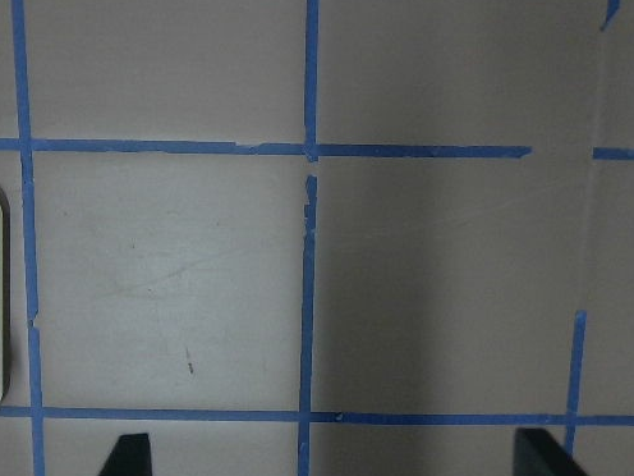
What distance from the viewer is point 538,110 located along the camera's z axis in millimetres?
506

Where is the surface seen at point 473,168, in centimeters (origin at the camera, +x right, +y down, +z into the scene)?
(13.3, -5.9, 51.1)

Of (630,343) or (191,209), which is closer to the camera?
(191,209)

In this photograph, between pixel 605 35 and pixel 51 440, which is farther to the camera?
pixel 51 440

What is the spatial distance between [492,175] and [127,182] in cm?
31.1

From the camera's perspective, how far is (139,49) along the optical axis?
479 millimetres

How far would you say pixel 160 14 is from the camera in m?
0.476

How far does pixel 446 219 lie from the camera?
1.697ft

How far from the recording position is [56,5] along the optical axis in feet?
1.541

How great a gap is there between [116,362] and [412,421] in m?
0.272

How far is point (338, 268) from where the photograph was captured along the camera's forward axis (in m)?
0.519

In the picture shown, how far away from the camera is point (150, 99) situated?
487mm

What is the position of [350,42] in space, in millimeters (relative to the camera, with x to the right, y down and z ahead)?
(28, -161, 488)

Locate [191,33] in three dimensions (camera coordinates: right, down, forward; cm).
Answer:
(-10.3, -16.8, 48.0)

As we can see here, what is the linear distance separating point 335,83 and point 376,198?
4.04 inches

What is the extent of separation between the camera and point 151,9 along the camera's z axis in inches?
18.69

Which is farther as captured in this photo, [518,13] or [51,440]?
[51,440]

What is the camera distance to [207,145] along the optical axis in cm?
49.5

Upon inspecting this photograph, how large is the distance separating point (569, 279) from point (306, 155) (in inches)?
10.03

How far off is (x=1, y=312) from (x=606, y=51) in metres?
0.560

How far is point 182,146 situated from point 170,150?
0.010 meters
